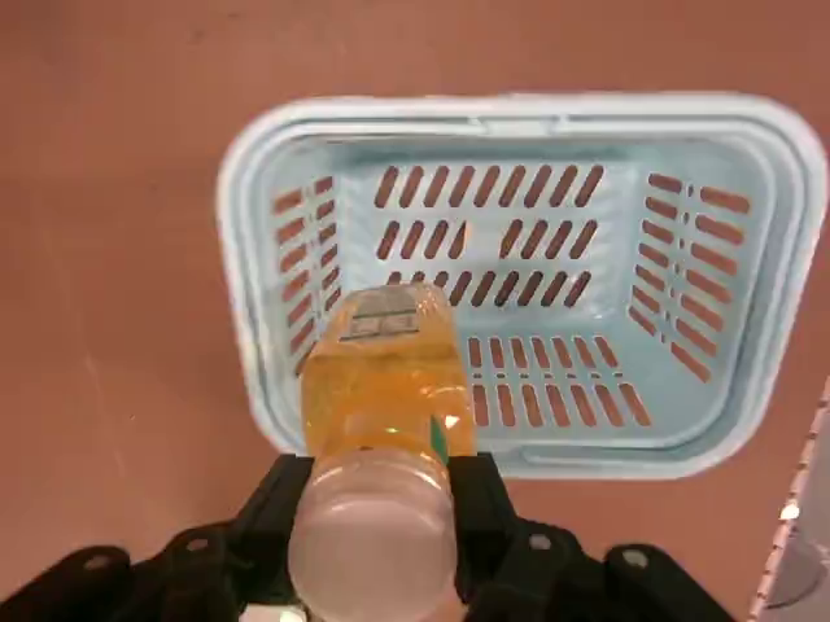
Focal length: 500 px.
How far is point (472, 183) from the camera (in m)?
0.434
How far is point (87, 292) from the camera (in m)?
0.491
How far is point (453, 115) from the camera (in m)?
0.251
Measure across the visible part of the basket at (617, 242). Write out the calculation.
Physical size ≈ 32.2 cm
Opposite edges: (230, 286), (803, 286)
Size in pixels = 803 - 230 = 573 px
